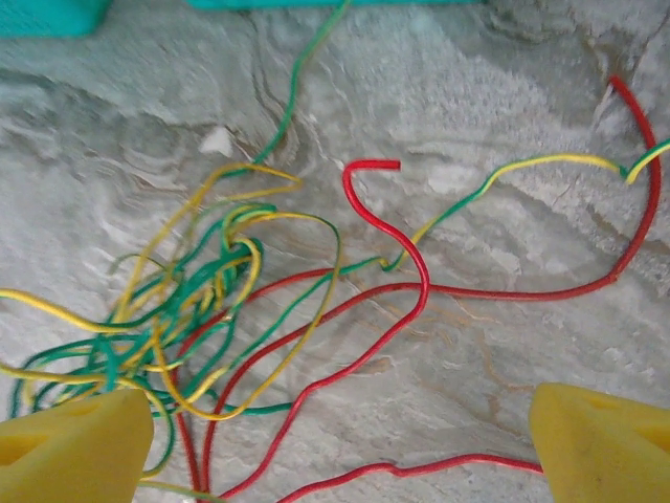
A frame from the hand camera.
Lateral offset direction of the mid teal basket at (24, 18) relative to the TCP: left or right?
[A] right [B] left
B

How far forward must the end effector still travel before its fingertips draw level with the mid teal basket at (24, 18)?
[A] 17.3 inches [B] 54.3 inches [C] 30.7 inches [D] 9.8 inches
D

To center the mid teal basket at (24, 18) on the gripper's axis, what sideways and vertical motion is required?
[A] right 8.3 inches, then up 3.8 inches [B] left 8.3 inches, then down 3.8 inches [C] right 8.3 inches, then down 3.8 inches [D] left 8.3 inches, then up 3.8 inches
D

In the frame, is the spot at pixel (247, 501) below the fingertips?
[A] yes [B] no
A

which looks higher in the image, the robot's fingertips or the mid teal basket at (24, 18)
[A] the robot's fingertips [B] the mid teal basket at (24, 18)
B

